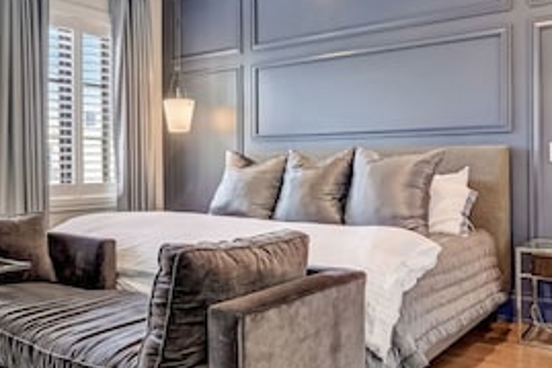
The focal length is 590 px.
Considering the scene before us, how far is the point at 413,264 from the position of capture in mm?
2778

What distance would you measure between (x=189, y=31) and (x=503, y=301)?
3.74 metres

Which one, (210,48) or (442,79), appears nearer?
(442,79)

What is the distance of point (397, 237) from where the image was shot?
9.50 ft

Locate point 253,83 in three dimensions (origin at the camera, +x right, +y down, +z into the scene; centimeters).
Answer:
(-24, -95, 557)

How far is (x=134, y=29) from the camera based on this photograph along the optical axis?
574 cm

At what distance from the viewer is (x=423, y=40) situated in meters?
4.69

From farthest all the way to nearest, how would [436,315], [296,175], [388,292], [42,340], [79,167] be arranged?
[79,167], [296,175], [436,315], [388,292], [42,340]

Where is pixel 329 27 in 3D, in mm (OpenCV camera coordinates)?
(412, -1323, 5120)

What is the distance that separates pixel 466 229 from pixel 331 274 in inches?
85.1

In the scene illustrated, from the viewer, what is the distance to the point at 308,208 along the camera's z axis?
13.4ft

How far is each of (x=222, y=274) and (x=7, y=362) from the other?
103cm

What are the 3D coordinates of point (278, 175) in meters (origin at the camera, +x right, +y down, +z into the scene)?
(-0.02, -0.07, 4.49)

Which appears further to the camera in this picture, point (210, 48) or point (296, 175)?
point (210, 48)

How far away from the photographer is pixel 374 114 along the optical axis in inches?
194

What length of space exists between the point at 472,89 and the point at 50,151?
343 centimetres

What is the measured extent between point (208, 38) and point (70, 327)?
4.23m

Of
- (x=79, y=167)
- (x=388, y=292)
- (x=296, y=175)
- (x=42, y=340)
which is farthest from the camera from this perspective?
(x=79, y=167)

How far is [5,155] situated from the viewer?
4494 millimetres

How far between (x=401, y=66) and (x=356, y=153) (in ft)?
2.99

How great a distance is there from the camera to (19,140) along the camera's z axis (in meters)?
4.55

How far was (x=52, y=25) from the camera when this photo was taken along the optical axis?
199 inches

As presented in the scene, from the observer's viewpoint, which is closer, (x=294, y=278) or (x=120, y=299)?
(x=294, y=278)
